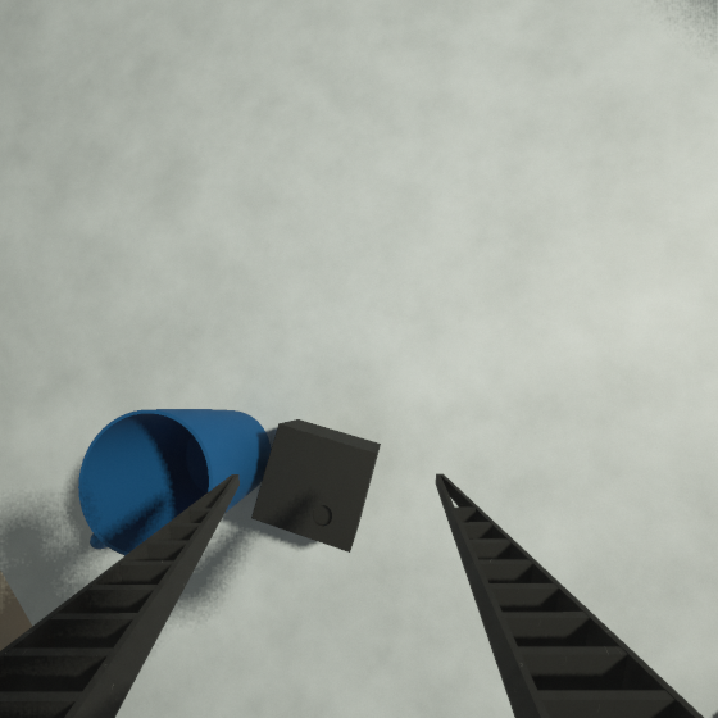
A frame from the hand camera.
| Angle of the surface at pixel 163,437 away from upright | 3 deg |
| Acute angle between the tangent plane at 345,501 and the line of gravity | 90 deg |
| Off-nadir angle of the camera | 9 deg |
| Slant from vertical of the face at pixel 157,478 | 3 deg |
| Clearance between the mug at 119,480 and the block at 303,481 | 1.0 centimetres |
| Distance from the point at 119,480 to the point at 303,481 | 11.6 centimetres |
